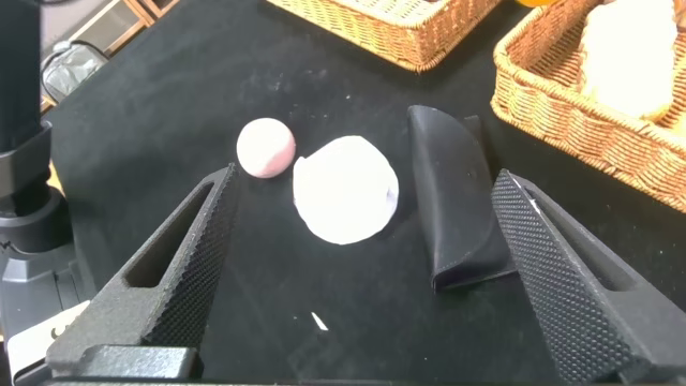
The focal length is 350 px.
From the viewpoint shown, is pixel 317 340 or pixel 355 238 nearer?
pixel 317 340

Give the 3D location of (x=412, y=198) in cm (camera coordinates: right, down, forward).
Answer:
(7.0, 0.2, 34.2)

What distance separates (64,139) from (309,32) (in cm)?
46.7

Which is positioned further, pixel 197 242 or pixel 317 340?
pixel 317 340

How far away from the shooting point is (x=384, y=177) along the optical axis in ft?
1.116

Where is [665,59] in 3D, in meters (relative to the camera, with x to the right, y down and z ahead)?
(0.252, -0.107, 0.269)

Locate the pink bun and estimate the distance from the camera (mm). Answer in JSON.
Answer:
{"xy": [265, 147], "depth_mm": 384}

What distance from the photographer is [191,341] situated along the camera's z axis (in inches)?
3.44

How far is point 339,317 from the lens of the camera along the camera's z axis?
0.311 m

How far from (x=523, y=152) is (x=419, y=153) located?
9.8cm

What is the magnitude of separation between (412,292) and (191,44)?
1.895ft

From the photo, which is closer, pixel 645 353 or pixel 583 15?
pixel 645 353

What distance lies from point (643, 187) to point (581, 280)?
26.9 centimetres

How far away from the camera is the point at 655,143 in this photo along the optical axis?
0.781 feet

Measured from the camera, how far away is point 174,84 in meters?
0.575

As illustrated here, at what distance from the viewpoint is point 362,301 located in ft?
1.021

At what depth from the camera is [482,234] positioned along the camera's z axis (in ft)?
0.908

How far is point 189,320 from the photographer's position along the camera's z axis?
0.283 feet
